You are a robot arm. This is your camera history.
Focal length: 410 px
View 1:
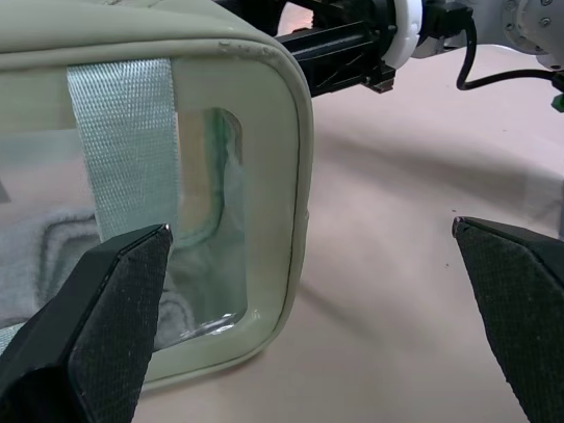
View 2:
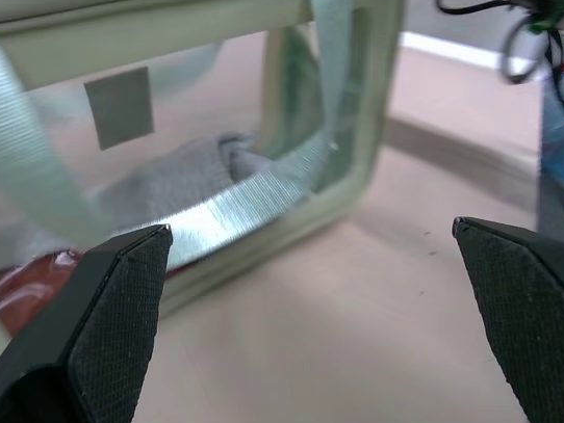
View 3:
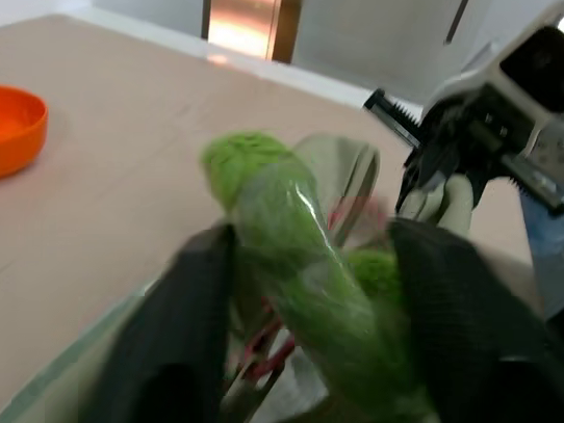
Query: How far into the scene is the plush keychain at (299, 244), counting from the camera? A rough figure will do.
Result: 82 millimetres
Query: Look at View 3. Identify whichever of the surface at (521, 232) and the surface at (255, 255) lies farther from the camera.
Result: the surface at (521, 232)
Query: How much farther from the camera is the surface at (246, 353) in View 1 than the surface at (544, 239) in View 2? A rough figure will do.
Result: 120 millimetres
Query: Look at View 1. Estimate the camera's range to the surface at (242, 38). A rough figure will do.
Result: 113 millimetres
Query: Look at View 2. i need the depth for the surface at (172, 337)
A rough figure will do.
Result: 220 millimetres
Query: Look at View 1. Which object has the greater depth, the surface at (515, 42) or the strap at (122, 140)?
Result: the surface at (515, 42)
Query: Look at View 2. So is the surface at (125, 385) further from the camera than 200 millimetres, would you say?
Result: no
